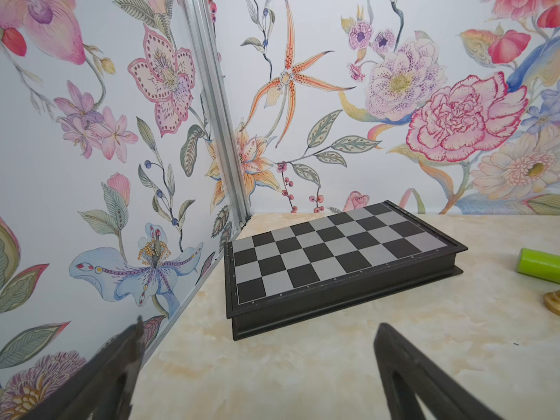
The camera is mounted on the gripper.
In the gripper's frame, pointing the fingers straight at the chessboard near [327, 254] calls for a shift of 9.8 centimetres right and 12.8 centimetres down.
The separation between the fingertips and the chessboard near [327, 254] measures 26.7 centimetres.
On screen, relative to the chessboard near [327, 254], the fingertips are lower.
